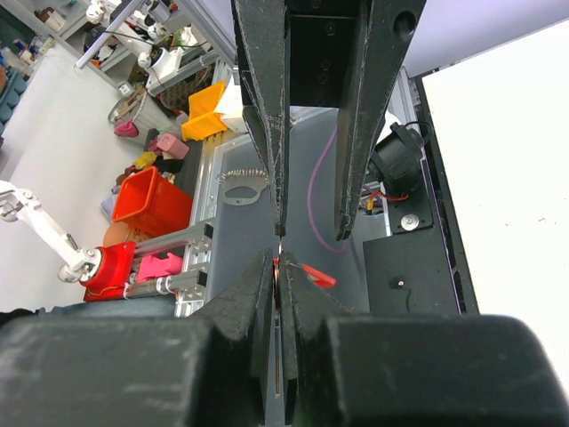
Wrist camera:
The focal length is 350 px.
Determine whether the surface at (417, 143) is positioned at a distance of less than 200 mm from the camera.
no
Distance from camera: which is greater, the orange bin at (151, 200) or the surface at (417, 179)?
orange bin at (151, 200)
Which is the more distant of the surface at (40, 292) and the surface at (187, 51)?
surface at (40, 292)
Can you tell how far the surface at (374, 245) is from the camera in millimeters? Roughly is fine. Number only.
616
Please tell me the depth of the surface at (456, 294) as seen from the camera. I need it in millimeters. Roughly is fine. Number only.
516
